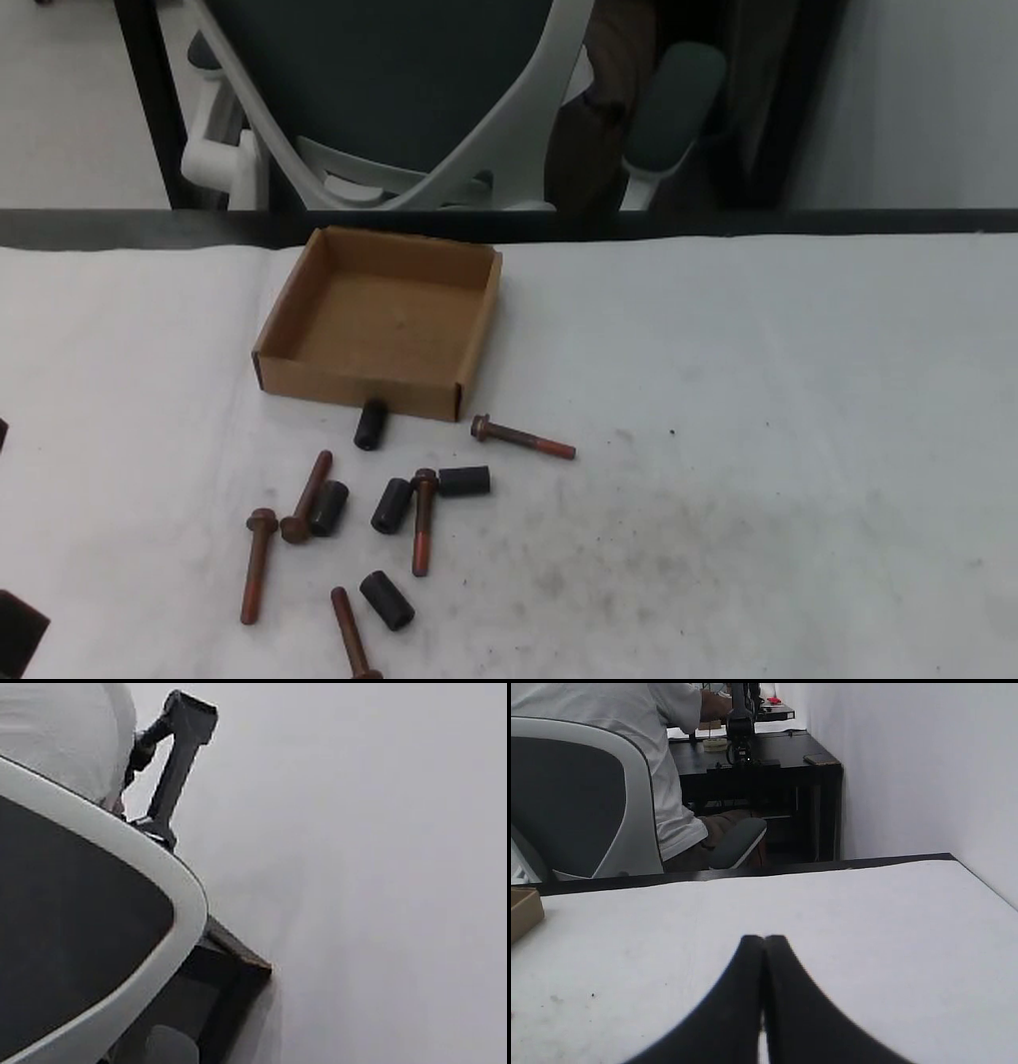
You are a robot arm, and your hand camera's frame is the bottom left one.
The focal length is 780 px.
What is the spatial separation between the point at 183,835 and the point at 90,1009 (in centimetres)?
145.2

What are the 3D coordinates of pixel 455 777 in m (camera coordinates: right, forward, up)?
(0.325, 1.339, 0.155)

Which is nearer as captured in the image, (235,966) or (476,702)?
(476,702)

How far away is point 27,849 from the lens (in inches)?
28.58

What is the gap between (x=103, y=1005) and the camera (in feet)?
2.64

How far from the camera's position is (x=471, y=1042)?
114.7cm

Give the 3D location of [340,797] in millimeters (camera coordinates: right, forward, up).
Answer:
(171, 1606, 151)

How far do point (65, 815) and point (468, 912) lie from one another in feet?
2.36

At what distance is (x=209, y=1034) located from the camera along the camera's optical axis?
166.6 cm

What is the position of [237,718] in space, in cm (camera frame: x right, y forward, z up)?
(-4.5, 212.7, 41.4)

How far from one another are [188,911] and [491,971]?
55.7cm

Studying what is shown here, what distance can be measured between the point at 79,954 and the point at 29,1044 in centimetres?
12.2

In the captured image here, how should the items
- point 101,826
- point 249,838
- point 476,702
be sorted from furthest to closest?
point 249,838, point 476,702, point 101,826

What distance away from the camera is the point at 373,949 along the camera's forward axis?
4.549 ft

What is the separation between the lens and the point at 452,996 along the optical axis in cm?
120.1

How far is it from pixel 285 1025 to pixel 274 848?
0.42 meters

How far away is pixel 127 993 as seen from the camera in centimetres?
80.6

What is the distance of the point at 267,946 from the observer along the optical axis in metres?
1.68

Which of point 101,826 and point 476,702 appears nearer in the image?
point 101,826

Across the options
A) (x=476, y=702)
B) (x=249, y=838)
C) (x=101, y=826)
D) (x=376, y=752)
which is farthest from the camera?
(x=249, y=838)

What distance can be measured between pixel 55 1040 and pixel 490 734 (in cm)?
85.6

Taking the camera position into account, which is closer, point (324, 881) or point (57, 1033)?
point (57, 1033)

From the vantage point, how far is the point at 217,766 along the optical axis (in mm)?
2158
